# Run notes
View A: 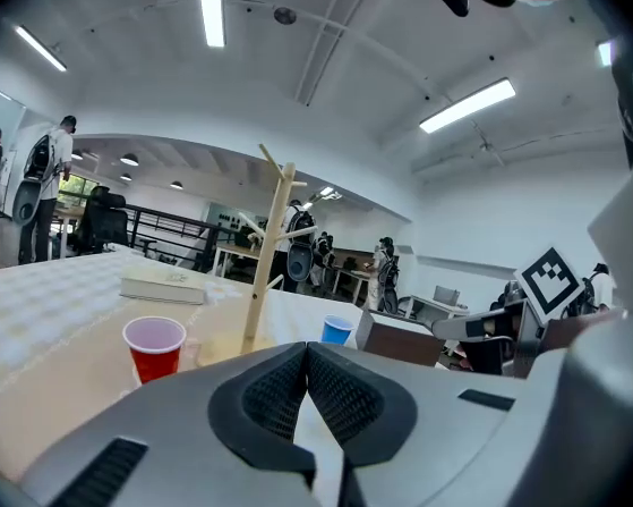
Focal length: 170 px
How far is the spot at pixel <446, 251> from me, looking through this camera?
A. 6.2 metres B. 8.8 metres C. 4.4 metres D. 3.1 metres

D

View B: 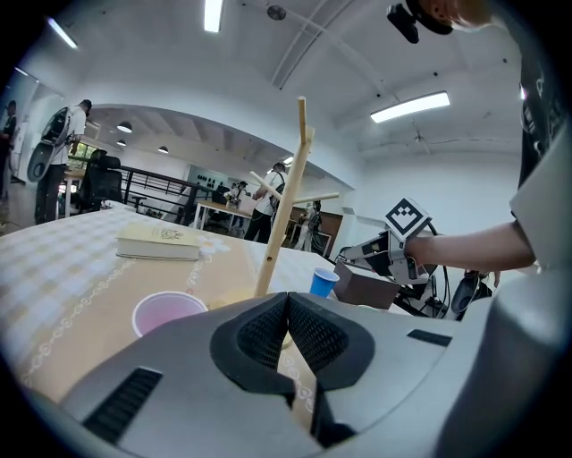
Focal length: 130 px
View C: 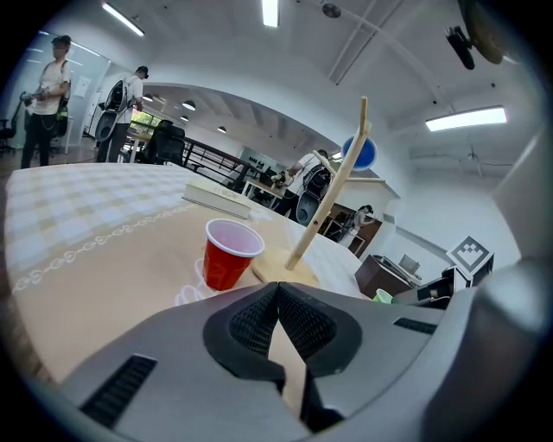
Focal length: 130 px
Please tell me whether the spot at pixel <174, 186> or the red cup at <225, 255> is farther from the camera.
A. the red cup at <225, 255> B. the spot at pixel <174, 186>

B

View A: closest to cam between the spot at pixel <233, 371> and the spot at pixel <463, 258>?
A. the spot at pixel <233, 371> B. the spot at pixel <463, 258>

A

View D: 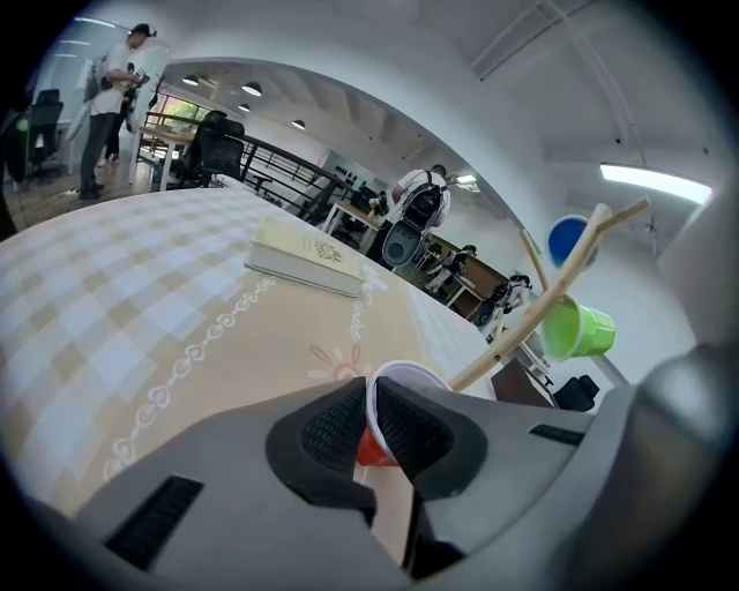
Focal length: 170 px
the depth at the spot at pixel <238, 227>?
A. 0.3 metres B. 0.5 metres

A

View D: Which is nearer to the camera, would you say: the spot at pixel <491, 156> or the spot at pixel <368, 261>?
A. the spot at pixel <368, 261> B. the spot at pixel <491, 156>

A

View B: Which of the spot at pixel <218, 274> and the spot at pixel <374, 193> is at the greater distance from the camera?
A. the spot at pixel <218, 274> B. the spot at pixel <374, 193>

B

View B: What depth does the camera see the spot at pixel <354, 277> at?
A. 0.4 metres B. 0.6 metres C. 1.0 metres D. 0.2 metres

A

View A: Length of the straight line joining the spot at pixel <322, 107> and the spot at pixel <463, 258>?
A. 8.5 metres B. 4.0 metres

B

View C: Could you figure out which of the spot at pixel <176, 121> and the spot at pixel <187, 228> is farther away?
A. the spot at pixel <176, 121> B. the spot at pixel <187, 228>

A

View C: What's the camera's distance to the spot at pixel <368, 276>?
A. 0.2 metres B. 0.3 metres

B

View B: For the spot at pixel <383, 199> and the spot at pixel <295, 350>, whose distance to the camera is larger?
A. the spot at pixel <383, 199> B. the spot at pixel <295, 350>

A

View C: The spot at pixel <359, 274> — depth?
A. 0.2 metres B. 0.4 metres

B

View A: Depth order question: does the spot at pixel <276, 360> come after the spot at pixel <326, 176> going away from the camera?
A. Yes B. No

B

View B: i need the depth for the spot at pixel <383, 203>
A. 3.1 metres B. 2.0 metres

A

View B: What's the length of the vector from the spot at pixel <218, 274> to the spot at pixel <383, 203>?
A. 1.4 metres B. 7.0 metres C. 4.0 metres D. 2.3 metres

C

